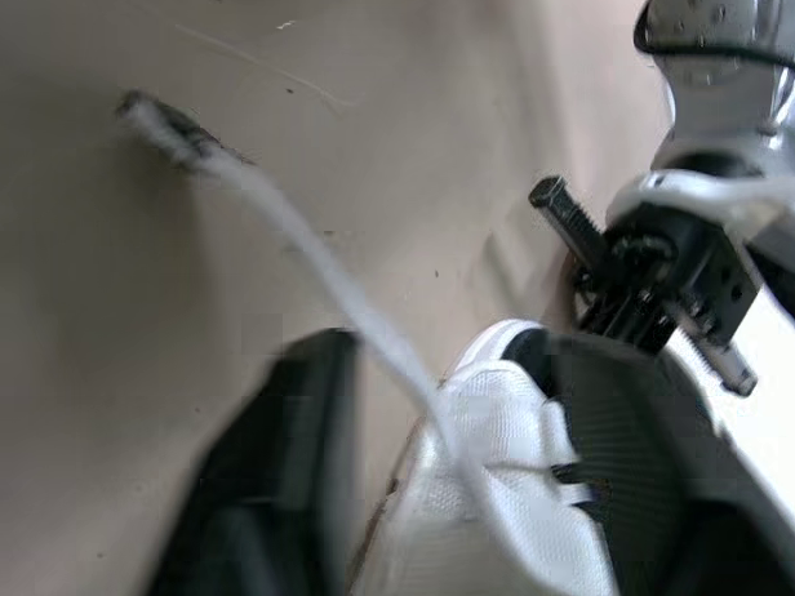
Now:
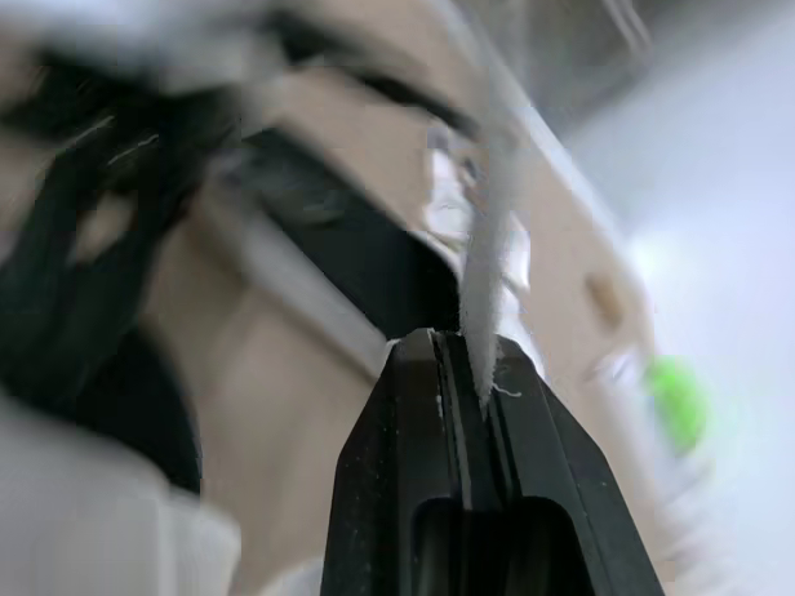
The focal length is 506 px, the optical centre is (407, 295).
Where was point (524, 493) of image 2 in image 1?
on the gripper
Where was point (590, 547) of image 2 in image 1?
on the gripper
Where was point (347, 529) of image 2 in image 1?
on the gripper
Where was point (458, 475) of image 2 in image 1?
on the gripper
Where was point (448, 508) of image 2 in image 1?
on the gripper
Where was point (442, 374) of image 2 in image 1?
on the gripper
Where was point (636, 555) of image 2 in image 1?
on the gripper
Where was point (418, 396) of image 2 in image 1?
on the gripper
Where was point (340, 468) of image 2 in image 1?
on the gripper
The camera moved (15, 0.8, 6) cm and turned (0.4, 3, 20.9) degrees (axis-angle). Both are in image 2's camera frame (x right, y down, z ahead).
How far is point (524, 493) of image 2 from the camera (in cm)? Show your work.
Match in image 1: it moves with the camera, so can't triangulate
Depth by eye ≈ 5.7 cm
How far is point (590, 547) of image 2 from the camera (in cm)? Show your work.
Match in image 1: it moves with the camera, so can't triangulate
Depth by eye ≈ 5.2 cm
